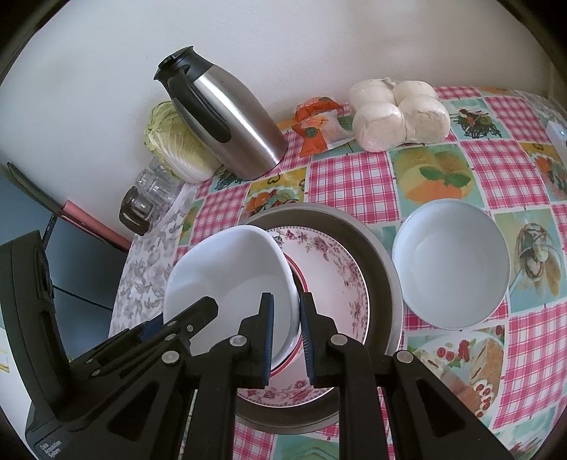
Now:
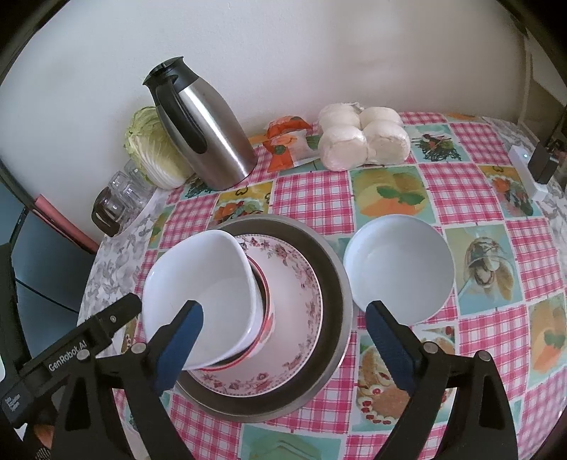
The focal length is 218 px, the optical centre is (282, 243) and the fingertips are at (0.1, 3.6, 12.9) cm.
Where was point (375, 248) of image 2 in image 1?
[425, 238]
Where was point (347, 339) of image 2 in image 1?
[397, 342]
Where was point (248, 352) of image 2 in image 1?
[291, 358]
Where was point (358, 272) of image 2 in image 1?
[407, 266]
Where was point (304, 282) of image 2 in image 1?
[348, 279]
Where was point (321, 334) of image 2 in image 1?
[367, 339]
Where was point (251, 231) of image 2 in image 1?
[287, 222]
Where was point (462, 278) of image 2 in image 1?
[513, 270]
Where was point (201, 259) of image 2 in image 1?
[229, 256]
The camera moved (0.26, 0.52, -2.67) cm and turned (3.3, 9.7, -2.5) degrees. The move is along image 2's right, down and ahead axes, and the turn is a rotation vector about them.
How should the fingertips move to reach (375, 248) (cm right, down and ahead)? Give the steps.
Same point in image 1: (425, 238)
Lens distortion: too large to triangulate
Estimated depth ≈ 22.0 cm
Right of the camera ≈ 10.0 cm
Down from the camera ≈ 0.6 cm
From the fingertips = (right, down, depth) − fingertips = (10.0, 0.6, 22.0) − (0.1, 3.6, 12.9) = (9.9, -3.0, 9.1) cm
Between the fingers? no
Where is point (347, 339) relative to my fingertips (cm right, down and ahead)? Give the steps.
Same point in image 1: (397, 342)
Lens distortion: too large to triangulate
Estimated depth ≈ 16.3 cm
Right of the camera ≈ 5.4 cm
Down from the camera ≈ 8.0 cm
From the fingertips = (right, down, depth) − fingertips = (5.4, 8.0, 16.3) − (0.1, 3.6, 12.9) = (5.3, 4.4, 3.4) cm
Between the fingers? no
